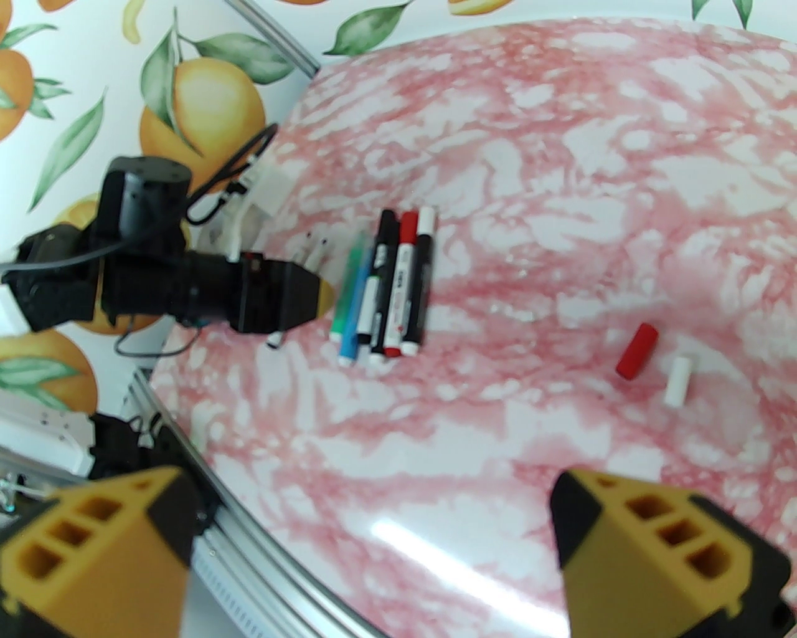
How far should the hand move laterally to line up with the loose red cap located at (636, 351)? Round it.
17 cm right
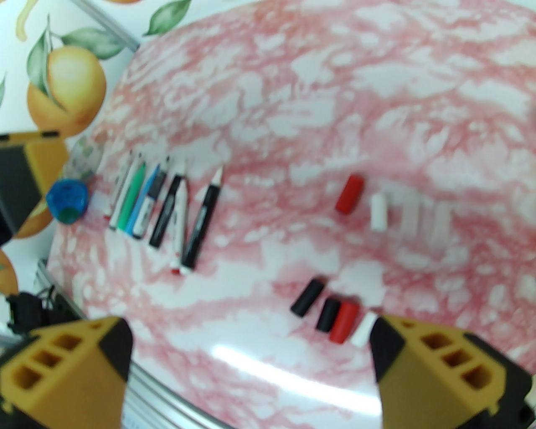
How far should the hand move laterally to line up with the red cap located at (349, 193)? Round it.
9 cm right
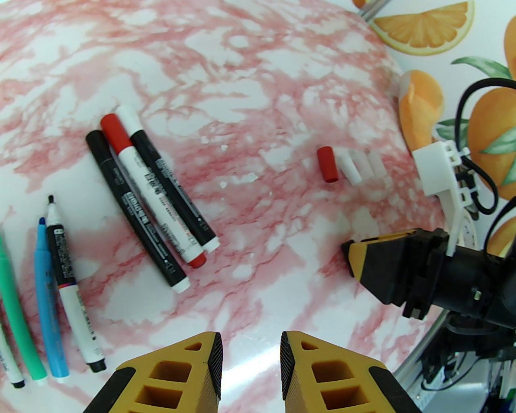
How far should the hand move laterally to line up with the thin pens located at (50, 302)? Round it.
13 cm left
